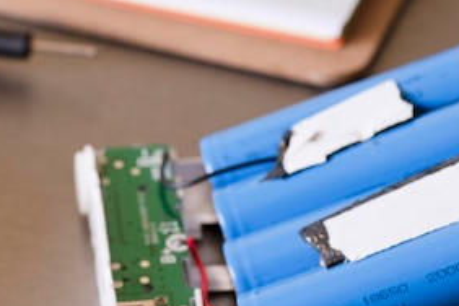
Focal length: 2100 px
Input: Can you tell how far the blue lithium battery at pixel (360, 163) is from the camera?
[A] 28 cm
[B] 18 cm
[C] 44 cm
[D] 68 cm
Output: C
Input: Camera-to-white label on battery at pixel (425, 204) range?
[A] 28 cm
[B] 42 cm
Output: B
